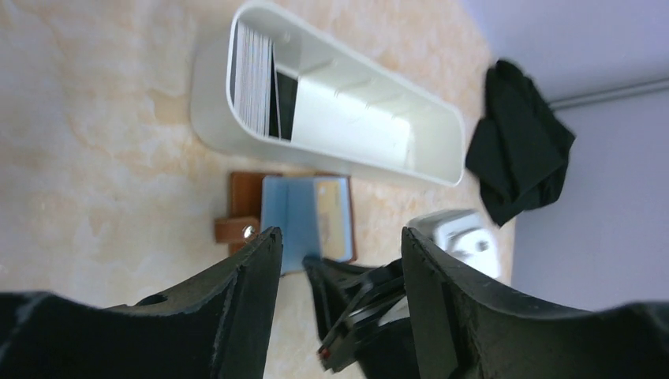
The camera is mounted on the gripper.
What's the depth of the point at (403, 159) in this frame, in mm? It's about 490 mm away.
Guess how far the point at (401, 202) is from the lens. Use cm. Its depth is about 48.6 cm.
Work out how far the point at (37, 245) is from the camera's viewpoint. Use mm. 212 mm.
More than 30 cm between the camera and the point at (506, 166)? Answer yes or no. Yes.
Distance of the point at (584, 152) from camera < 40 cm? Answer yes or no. No.
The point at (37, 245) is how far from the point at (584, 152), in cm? Just about 99.4 cm.
